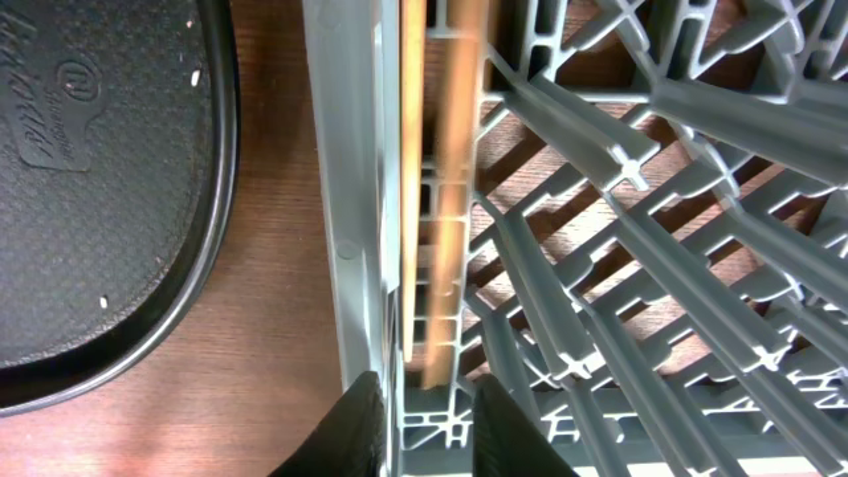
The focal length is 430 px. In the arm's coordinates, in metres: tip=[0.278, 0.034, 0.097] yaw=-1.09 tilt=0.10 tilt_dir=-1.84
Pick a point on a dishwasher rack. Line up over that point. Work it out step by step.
Dishwasher rack: pixel (353, 199)
Spot straight below the gripper: (405, 224)
Offset right in the image ≈ -0.013 m
Offset up in the image ≈ 0.043 m
Image right, in the arm's axes = (cos(yaw), sin(yaw)) = (cos(-1.09), sin(-1.09)) = (0.462, -0.887)
Image up, in the arm's axes = (-sin(yaw), cos(yaw)) = (0.887, 0.462)
Move = offset right × image right + offset up × image up = -0.013 × (0.462, -0.887) + 0.043 × (0.887, 0.462) = (0.032, 0.031) m
Goal = tip + move = (0.278, 0.034) + (0.032, 0.031) = (0.310, 0.065) m
Length of the move = √(0.032² + 0.031²) = 0.045 m
Lined up to begin with (within 0.02 m)? 0.045 ≥ 0.02, so no
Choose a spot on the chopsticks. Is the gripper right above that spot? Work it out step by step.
Chopsticks: pixel (444, 199)
Spot straight below the gripper: (405, 224)
Offset right in the image ≈ 0.016 m
Offset up in the image ≈ 0.006 m
Image right, in the arm's axes = (cos(yaw), sin(yaw)) = (cos(-1.09), sin(-1.09)) = (0.462, -0.887)
Image up, in the arm's axes = (-sin(yaw), cos(yaw)) = (0.887, 0.462)
Move = offset right × image right + offset up × image up = 0.016 × (0.462, -0.887) + 0.006 × (0.887, 0.462) = (0.013, -0.011) m
Goal = tip + move = (0.278, 0.034) + (0.013, -0.011) = (0.291, 0.023) m
Length of the move = √(0.013² + (-0.011)²) = 0.017 m
Lined up (within 0.02 m)? 0.017 < 0.02, so yes
